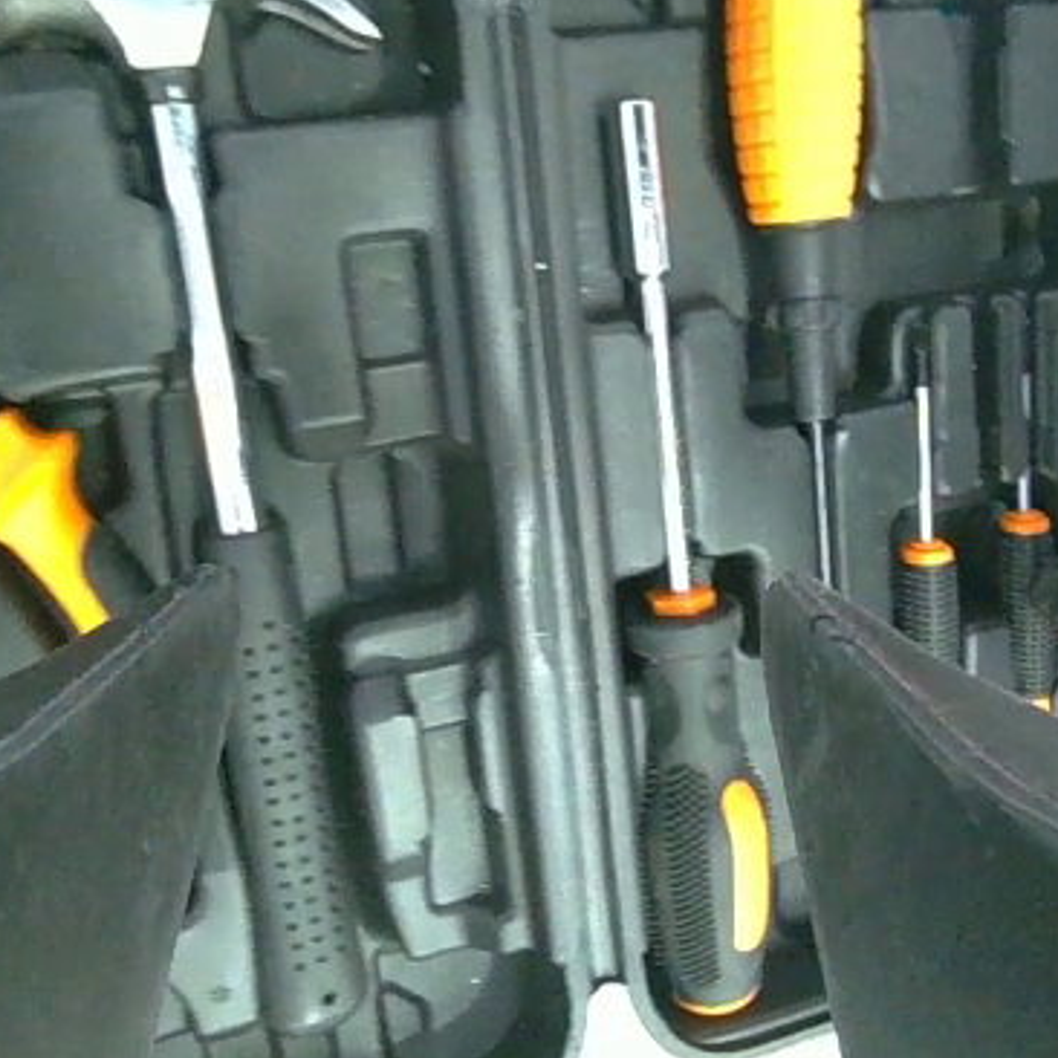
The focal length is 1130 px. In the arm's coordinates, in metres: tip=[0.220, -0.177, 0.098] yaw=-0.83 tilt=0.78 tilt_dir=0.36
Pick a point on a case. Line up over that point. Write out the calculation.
Case: pixel (417, 209)
Where the gripper would land: (372, 495)
Offset right in the image ≈ 0.007 m
Offset up in the image ≈ 0.053 m
Image right, in the arm's axes = (cos(yaw), sin(yaw)) = (cos(-0.83), sin(-0.83)) = (0.675, -0.738)
Image up, in the arm's axes = (-sin(yaw), cos(yaw)) = (0.738, 0.675)
Move = offset right · image right + offset up · image up = 0.007 · (0.675, -0.738) + 0.053 · (0.738, 0.675) = (0.044, 0.031) m
Target = tip + move = (0.220, -0.177) + (0.044, 0.031) = (0.264, -0.146) m
Length of the move = √(0.044² + 0.031²) = 0.054 m
Lined up before the move (within 0.02 m)? 0.054 ≥ 0.02, so no
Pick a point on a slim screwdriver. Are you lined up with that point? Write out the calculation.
Slim screwdriver: pixel (1027, 539)
Where the gripper would land: (372, 495)
Offset right in the image ≈ 0.152 m
Offset up in the image ≈ -0.019 m
Image right, in the arm's axes = (cos(yaw), sin(yaw)) = (cos(-0.83), sin(-0.83)) = (0.675, -0.738)
Image up, in the arm's axes = (-sin(yaw), cos(yaw)) = (0.738, 0.675)
Move = offset right · image right + offset up · image up = 0.152 · (0.675, -0.738) + (-0.019) · (0.738, 0.675) = (0.089, -0.125) m
Target = tip + move = (0.220, -0.177) + (0.089, -0.125) = (0.309, -0.302) m
Length of the move = √(0.089² + (-0.125)²) = 0.153 m
Lined up (within 0.02 m)? 0.153 ≥ 0.02, so no
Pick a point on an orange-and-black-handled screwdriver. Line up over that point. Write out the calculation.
Orange-and-black-handled screwdriver: pixel (932, 576)
Where the gripper would land: (372, 495)
Offset right in the image ≈ 0.125 m
Offset up in the image ≈ -0.025 m
Image right, in the arm's axes = (cos(yaw), sin(yaw)) = (cos(-0.83), sin(-0.83)) = (0.675, -0.738)
Image up, in the arm's axes = (-sin(yaw), cos(yaw)) = (0.738, 0.675)
Move = offset right · image right + offset up · image up = 0.125 · (0.675, -0.738) + (-0.025) · (0.738, 0.675) = (0.066, -0.109) m
Target = tip + move = (0.220, -0.177) + (0.066, -0.109) = (0.286, -0.286) m
Length of the move = √(0.066² + (-0.109)²) = 0.127 m
Lined up before the move (within 0.02 m)? 0.127 ≥ 0.02, so no
